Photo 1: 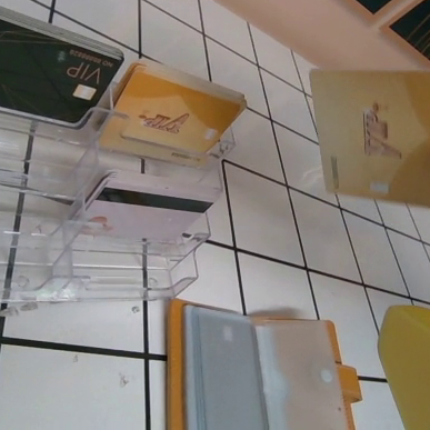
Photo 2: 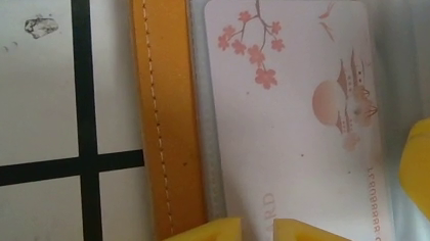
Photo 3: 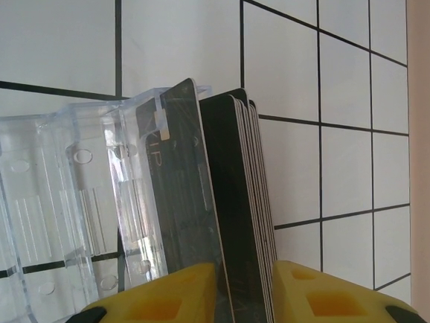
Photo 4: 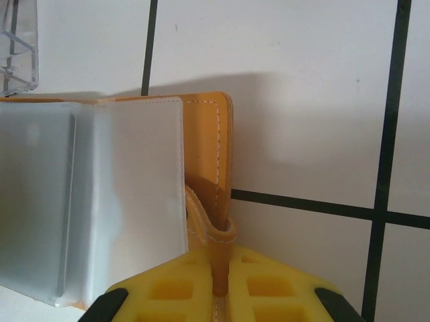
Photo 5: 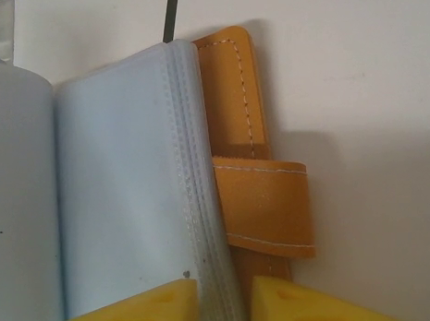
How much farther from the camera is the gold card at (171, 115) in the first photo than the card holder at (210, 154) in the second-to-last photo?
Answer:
183 mm
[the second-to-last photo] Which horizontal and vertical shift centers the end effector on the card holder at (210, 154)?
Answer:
4 mm left and 34 mm up
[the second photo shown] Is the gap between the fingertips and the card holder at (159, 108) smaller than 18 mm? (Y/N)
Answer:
N
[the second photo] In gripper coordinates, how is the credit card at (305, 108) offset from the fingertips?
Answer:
13 mm right, 21 mm up and 25 mm forward
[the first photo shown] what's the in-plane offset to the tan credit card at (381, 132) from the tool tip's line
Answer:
95 mm right and 1 mm up
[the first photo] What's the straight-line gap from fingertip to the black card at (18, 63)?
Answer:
around 166 mm
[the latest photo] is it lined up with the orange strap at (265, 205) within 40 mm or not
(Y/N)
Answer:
Y
